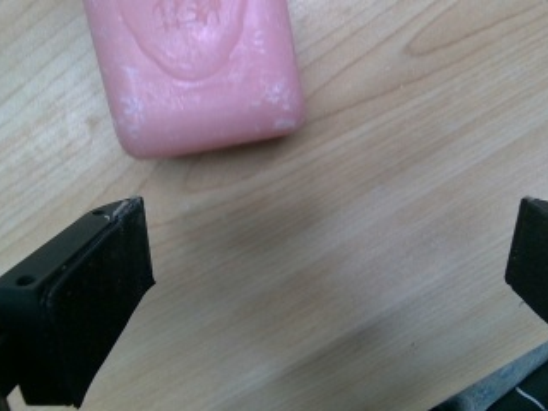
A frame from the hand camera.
the point at (x=249, y=185) camera depth: 5 inches.
Distance (the point at (x=21, y=375), the point at (x=4, y=71)): 4 inches.
the point at (x=386, y=67) → the point at (x=369, y=315) length: 4 inches.
the point at (x=369, y=315) depth (from camera): 6 inches.
lens-to-point at (x=256, y=228) distance: 5 inches.
the point at (x=240, y=351) depth from viewpoint: 6 inches.
the point at (x=240, y=351) to the point at (x=256, y=228) straight line: 2 inches.
